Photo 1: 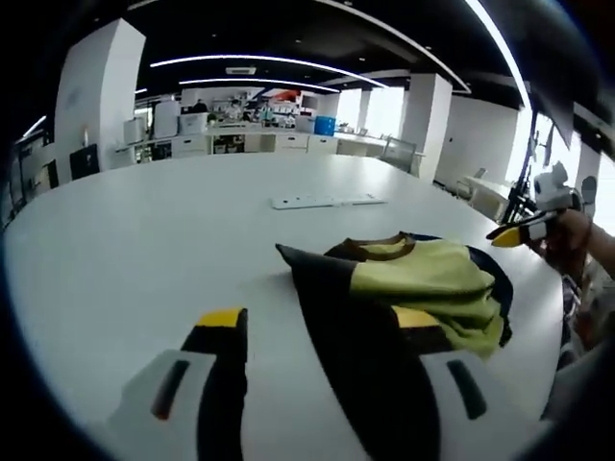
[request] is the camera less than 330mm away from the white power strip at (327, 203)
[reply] nope
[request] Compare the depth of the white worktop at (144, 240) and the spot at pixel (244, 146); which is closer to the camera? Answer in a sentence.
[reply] I'd say the white worktop at (144, 240).
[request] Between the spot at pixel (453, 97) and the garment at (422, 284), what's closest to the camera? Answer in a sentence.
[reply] That's the garment at (422, 284).
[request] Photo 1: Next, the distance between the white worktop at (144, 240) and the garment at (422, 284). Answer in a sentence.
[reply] My estimate is 399mm.
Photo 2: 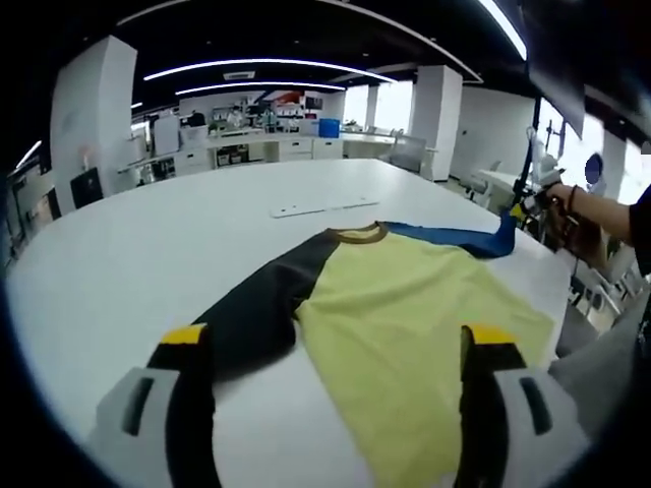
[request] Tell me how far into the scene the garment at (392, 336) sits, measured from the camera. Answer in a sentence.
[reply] The camera is 234mm from the garment at (392, 336).
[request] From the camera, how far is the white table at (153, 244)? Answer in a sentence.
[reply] I'd estimate 354mm.
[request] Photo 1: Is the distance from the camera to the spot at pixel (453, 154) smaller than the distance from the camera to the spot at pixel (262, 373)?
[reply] nope
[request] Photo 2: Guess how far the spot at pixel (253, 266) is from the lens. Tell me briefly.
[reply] Somewhere near 332mm.
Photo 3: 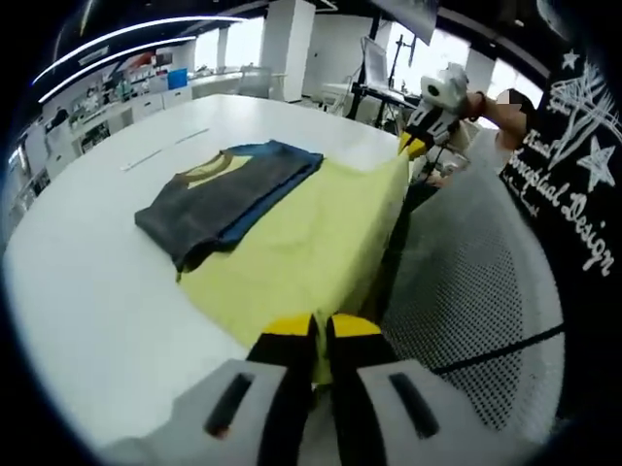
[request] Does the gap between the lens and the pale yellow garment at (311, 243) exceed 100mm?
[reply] yep
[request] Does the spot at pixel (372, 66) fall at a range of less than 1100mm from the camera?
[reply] yep
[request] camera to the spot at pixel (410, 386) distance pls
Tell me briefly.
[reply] 47mm from the camera.
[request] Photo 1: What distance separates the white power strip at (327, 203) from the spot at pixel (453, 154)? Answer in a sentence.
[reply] I'd say 5400mm.
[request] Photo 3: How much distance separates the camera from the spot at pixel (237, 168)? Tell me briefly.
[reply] About 346mm.
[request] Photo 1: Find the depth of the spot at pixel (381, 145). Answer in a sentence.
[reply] I'd say 3007mm.
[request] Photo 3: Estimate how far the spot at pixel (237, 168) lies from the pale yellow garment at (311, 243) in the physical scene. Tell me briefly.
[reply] 216mm or so.
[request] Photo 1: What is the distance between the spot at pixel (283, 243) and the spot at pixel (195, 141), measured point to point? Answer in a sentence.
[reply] I'd say 2080mm.
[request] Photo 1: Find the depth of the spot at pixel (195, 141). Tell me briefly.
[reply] Looks like 1727mm.
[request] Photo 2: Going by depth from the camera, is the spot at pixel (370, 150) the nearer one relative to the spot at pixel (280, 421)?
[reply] nope
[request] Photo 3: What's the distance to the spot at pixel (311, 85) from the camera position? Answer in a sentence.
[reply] I'd estimate 4117mm.
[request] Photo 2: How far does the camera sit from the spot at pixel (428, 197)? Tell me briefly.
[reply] Somewhere near 691mm.
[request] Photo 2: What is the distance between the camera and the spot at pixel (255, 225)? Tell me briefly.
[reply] Close to 451mm.
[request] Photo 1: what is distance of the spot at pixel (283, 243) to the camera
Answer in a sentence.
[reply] It's 301mm away.
